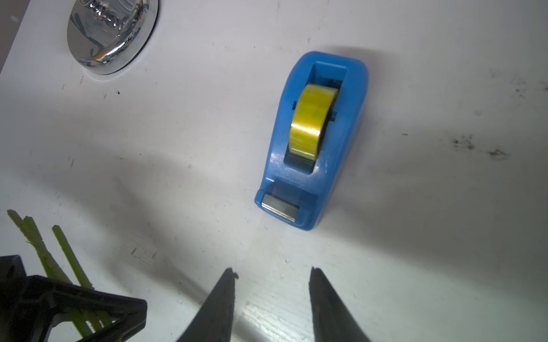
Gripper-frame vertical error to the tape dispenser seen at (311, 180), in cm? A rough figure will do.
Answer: up: 2 centimetres
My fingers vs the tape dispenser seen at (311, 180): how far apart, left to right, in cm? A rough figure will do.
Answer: right: 3 centimetres
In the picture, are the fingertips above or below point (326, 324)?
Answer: above
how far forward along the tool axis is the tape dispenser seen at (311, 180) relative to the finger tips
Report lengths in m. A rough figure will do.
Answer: roughly 0.06 metres
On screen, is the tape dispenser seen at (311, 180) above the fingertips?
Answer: yes
